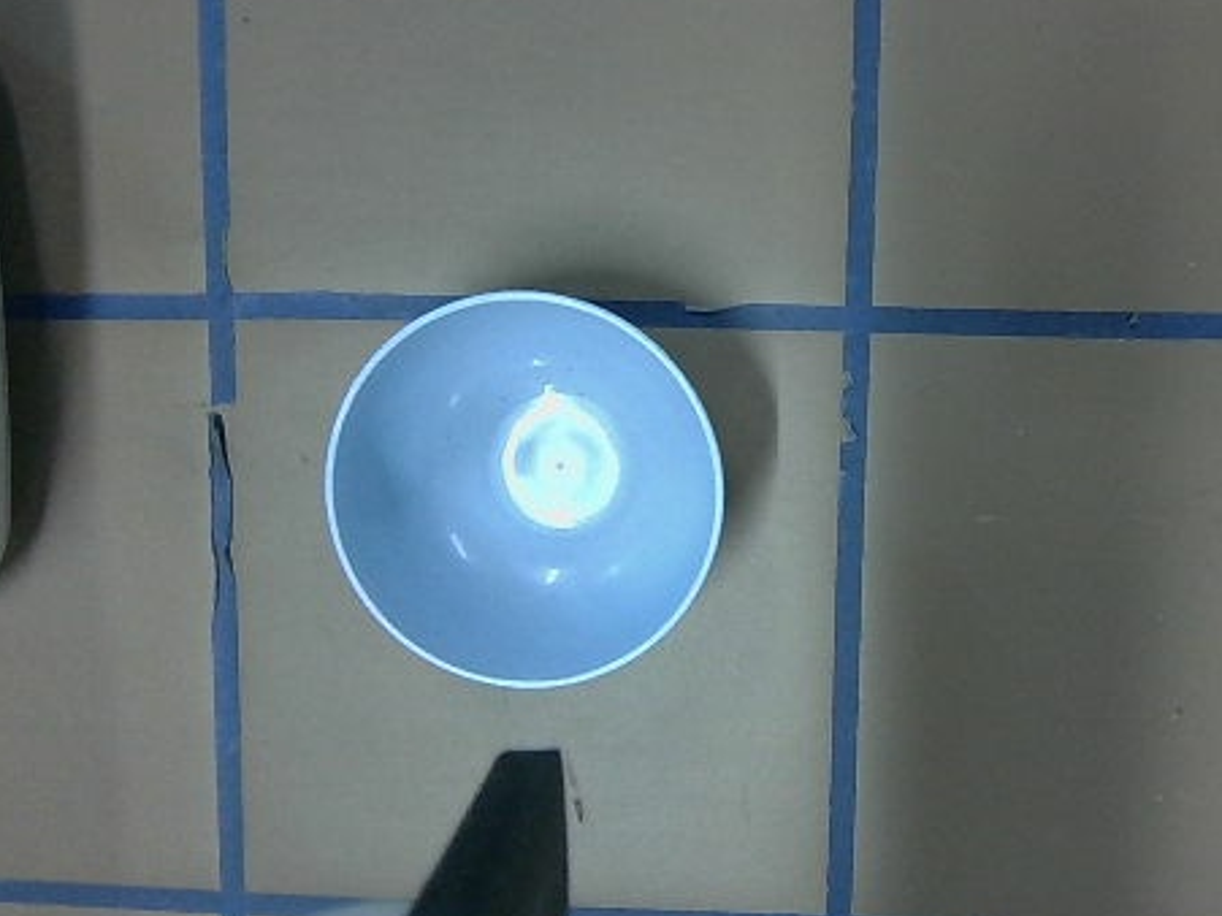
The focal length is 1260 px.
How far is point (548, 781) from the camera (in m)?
0.142
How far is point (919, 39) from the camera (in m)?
0.456
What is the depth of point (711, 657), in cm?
48.9
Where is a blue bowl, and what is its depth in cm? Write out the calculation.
Position in the image: (527, 459)
Edge pixels: (326, 490), (722, 490)
Apparent size = 722 - 326 = 396 px
True size ≈ 13.6 cm
Distance = focal length · true size / apparent size = 1260 · 13.6 / 396 = 43.3 cm
